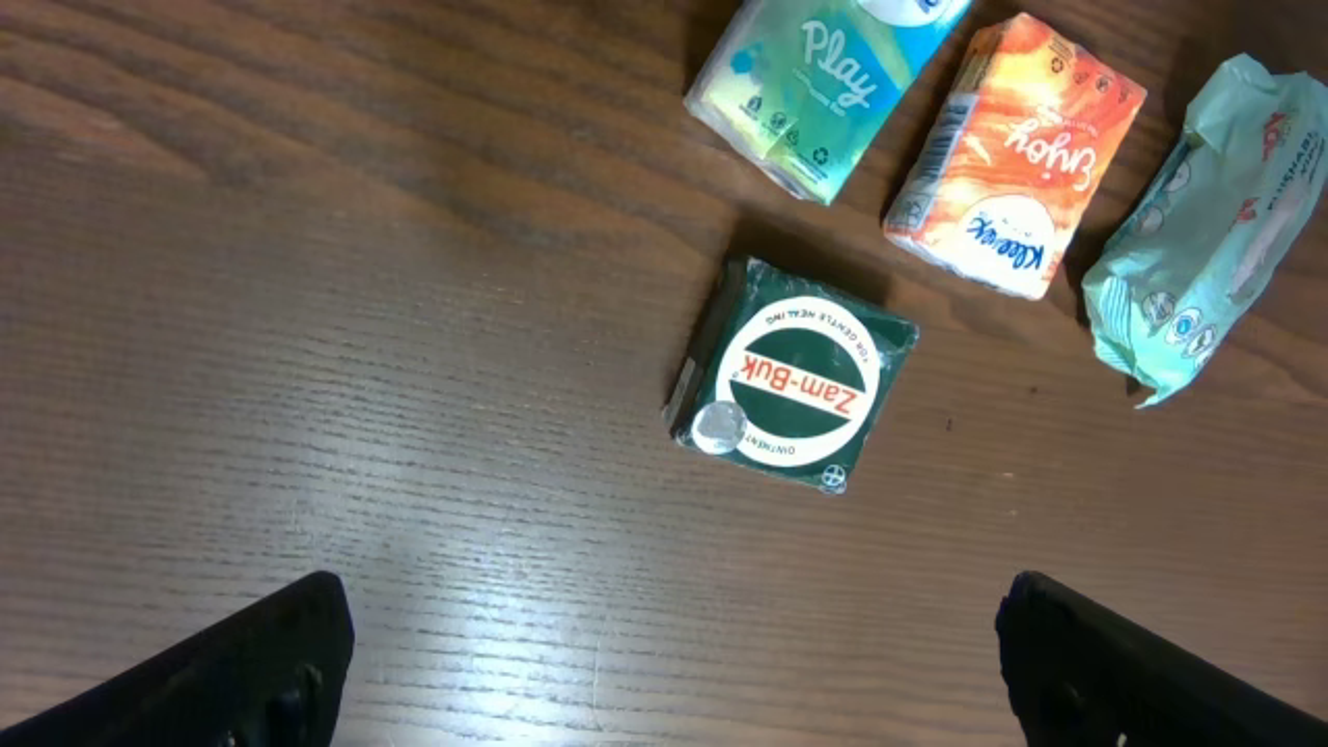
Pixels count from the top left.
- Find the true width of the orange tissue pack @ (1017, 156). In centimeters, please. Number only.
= 5.4
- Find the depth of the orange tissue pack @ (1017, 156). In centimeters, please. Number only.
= 20.4
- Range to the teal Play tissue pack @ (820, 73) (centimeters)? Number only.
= 18.2
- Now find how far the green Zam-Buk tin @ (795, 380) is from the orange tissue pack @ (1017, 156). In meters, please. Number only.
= 0.096
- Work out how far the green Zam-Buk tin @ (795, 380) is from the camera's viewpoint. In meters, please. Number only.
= 0.208
